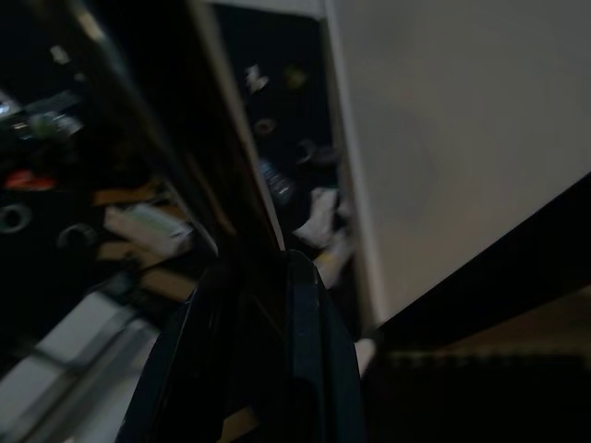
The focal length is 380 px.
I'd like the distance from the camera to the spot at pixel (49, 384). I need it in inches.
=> 21.5 inches
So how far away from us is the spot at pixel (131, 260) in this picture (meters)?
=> 0.761 meters
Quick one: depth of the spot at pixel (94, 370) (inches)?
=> 23.0 inches
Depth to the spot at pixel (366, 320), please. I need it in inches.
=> 30.0 inches
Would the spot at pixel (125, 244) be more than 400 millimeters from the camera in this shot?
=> Yes
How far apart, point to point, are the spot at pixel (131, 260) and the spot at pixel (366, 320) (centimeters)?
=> 49.6 centimeters
